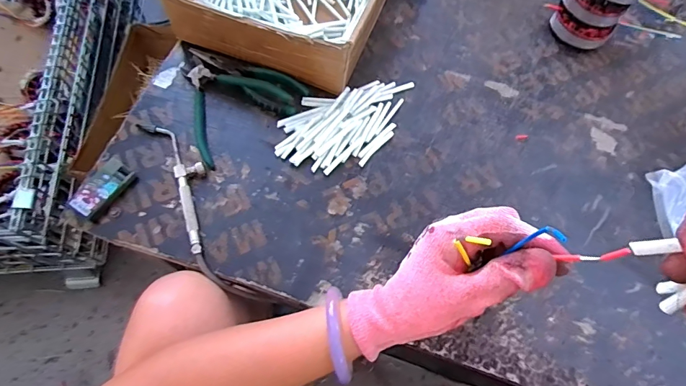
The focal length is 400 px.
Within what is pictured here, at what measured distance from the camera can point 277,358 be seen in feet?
0.98

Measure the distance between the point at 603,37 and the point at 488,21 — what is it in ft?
0.53

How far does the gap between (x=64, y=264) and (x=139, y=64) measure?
0.45 meters

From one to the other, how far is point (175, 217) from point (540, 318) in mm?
409

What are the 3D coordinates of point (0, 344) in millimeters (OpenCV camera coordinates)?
(-757, 335, 891)

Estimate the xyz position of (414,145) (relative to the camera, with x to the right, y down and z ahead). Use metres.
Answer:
(0.090, -0.059, 0.504)

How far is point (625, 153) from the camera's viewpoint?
52.5 centimetres

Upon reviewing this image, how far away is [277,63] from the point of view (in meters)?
0.50

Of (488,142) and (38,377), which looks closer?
(488,142)

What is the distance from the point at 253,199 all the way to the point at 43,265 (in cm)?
69.9

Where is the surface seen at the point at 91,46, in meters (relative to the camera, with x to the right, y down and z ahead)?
(-0.537, -0.313, 0.863)

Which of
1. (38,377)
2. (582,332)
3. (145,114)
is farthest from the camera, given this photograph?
(38,377)

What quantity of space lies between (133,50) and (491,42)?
2.354 feet

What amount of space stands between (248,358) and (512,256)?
0.20 m

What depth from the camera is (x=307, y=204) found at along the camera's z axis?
461 millimetres

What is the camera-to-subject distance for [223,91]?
0.50 meters

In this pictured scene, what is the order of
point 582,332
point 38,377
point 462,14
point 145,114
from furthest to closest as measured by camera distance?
point 38,377
point 462,14
point 145,114
point 582,332

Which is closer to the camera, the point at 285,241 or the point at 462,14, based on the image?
the point at 285,241

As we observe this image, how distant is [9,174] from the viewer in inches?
32.25

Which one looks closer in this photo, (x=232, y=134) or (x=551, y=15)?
(x=232, y=134)

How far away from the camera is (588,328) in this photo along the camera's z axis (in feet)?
1.41

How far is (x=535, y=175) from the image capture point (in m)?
0.50

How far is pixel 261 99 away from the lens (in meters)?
0.50
